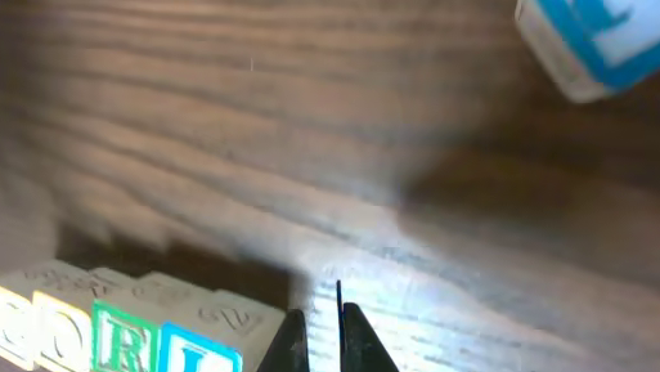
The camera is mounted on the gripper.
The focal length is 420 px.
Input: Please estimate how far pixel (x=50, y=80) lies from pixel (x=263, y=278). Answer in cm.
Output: My estimate is 12.8 cm.
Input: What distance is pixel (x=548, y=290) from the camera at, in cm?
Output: Estimated at 11.7 cm.
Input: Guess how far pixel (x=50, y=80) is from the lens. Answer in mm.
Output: 174 mm.
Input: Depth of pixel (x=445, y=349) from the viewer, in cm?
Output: Roughly 12.9 cm.
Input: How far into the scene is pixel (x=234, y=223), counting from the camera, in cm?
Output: 15.0 cm, roughly.
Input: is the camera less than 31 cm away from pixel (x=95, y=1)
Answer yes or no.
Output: Yes
